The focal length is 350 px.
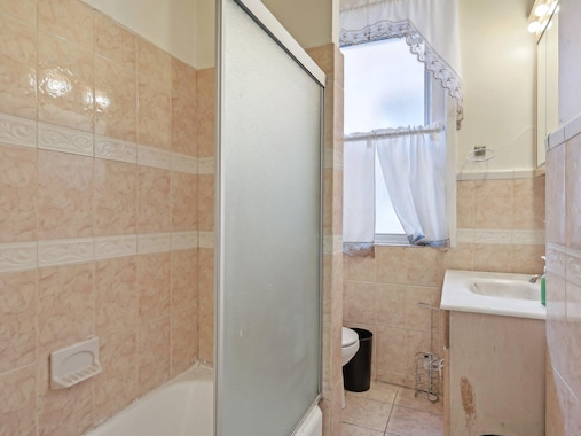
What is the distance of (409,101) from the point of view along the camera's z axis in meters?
2.42

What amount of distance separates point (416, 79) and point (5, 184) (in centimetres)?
237

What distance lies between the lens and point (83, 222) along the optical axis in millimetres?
1208

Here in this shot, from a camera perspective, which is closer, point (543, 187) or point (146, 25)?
point (146, 25)

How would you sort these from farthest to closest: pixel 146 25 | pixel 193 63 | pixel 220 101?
pixel 193 63, pixel 146 25, pixel 220 101

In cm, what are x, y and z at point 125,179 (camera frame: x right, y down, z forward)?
(-65, -15, 137)

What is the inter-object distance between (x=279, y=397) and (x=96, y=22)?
1.40 m

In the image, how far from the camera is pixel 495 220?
2.17m

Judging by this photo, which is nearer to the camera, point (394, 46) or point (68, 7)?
point (68, 7)

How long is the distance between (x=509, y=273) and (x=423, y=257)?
19.2 inches

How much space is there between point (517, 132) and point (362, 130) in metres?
0.95

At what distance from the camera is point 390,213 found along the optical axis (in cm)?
248

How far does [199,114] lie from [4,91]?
34.5 inches

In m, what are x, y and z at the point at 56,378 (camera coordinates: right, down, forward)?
(-0.75, 0.51, 1.12)

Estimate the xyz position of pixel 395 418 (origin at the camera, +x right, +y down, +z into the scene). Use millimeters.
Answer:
(613, 1163, 2055)

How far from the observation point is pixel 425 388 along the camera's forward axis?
2319mm

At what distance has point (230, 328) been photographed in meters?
0.77

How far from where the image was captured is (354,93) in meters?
2.57

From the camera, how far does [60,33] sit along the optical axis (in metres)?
1.11

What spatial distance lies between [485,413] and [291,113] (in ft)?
4.58

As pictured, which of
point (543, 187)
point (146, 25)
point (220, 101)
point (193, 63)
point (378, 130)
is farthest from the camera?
point (378, 130)

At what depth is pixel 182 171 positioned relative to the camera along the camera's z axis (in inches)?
66.1

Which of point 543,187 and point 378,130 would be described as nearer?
point 543,187
